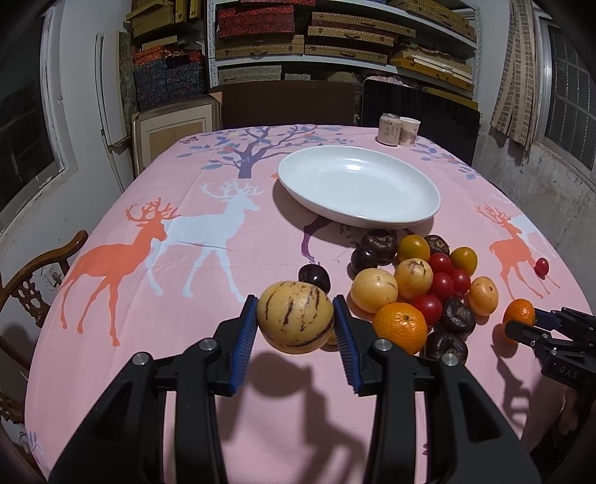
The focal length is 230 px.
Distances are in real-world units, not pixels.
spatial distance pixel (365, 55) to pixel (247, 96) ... 31.2 inches.
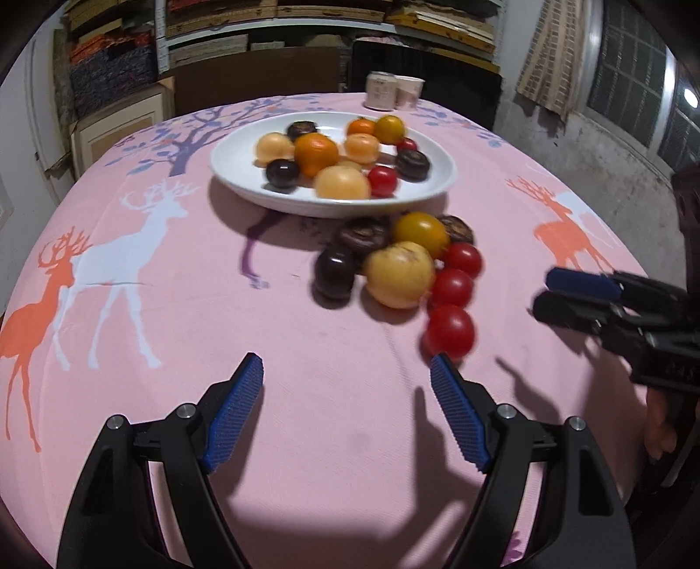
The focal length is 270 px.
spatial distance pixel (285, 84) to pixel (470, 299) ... 54.0 inches.
